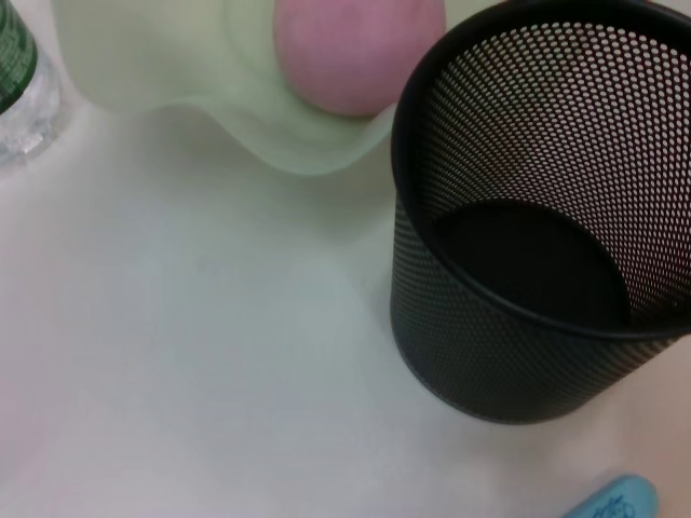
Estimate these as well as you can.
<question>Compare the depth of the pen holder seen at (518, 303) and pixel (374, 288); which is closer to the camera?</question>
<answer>The pen holder seen at (518, 303).</answer>
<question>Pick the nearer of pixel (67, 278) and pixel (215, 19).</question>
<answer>Pixel (67, 278).</answer>
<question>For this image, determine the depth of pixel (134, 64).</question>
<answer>0.230 metres.</answer>
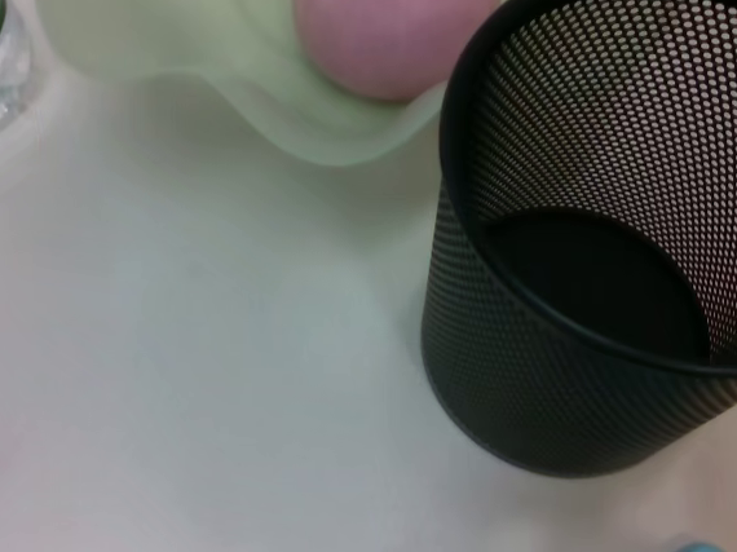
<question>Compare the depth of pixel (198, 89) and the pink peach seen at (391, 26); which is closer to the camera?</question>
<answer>The pink peach seen at (391, 26).</answer>
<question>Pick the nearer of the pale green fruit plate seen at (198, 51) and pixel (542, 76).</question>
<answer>Pixel (542, 76).</answer>
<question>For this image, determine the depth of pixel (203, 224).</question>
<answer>0.247 metres.</answer>
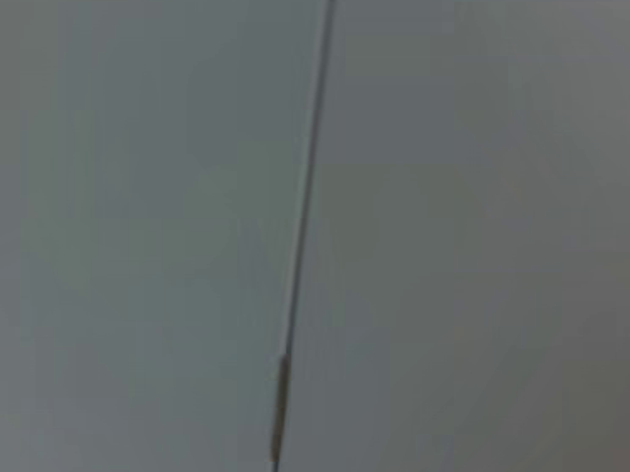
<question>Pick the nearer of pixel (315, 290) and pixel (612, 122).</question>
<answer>Pixel (612, 122).</answer>
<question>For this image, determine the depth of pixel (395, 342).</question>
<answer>0.427 metres.</answer>
